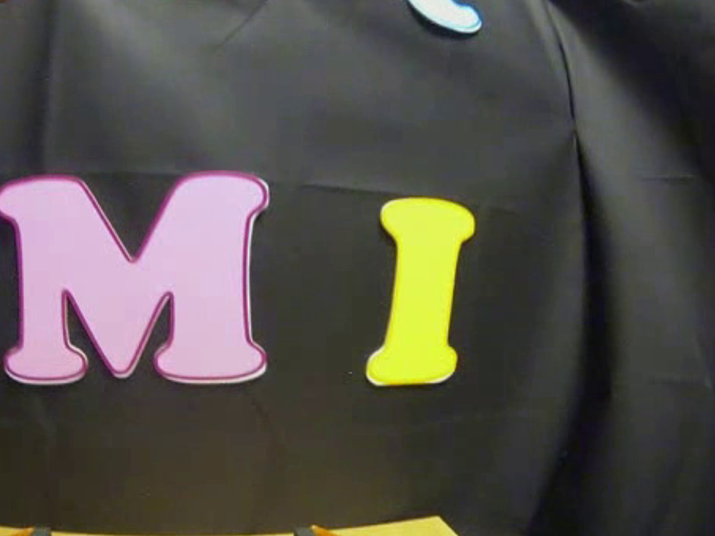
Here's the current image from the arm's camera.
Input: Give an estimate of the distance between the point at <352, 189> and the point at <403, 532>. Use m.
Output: 0.639 m.
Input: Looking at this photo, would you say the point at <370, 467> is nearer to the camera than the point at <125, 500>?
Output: No.
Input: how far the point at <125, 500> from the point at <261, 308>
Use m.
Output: 0.405 m.
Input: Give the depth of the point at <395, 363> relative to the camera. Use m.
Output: 0.744 m.
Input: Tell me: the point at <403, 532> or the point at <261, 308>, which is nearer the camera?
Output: The point at <261, 308>.
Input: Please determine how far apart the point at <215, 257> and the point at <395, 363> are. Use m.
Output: 0.320 m.
